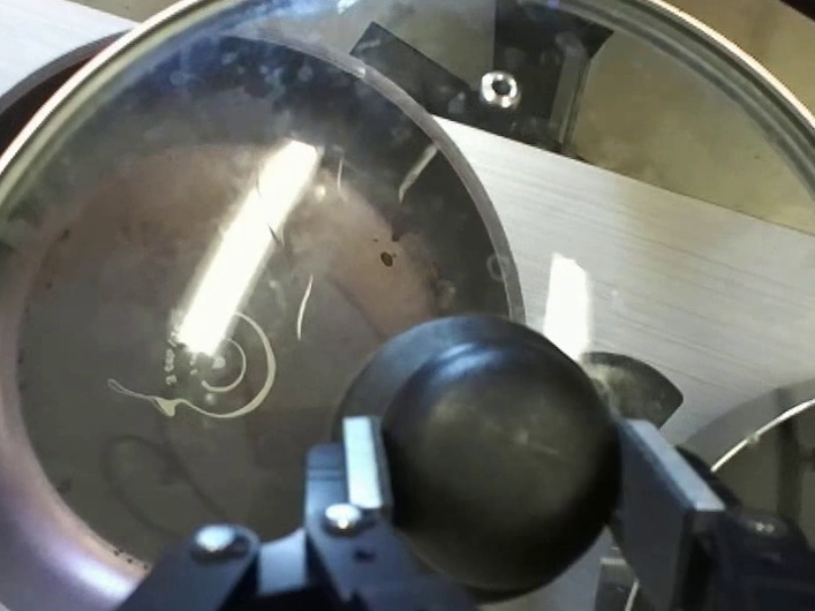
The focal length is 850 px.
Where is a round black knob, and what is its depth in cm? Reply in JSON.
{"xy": [489, 406], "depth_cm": 15.7}
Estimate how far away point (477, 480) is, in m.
0.15
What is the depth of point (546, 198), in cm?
41.9
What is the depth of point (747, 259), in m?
0.40
